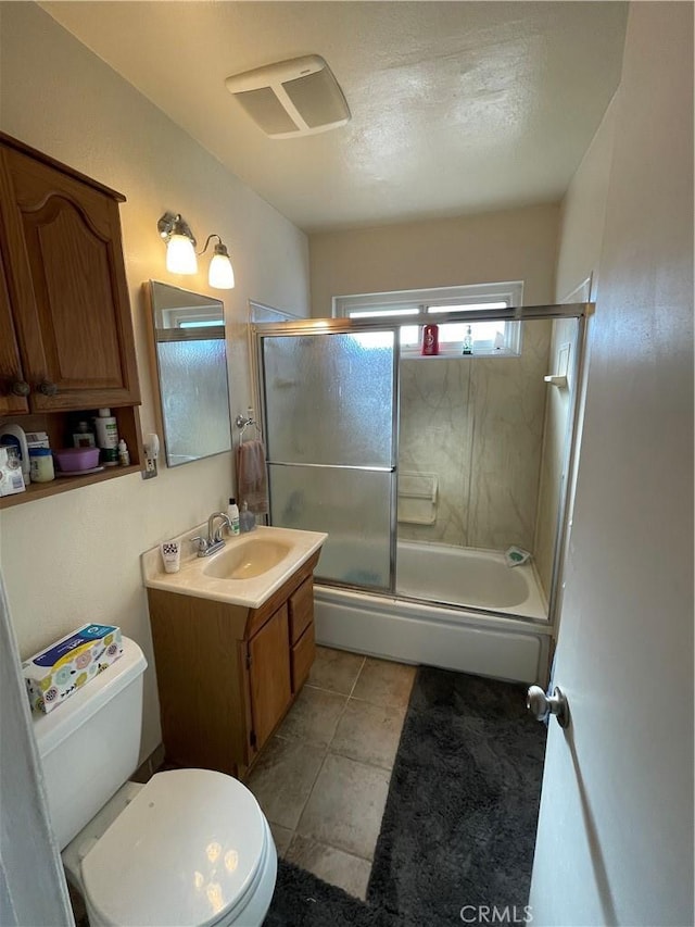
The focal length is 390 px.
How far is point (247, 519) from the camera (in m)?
1.989
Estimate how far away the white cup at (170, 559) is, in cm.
154.5
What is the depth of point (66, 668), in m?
1.049
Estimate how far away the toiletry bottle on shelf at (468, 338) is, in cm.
269.5
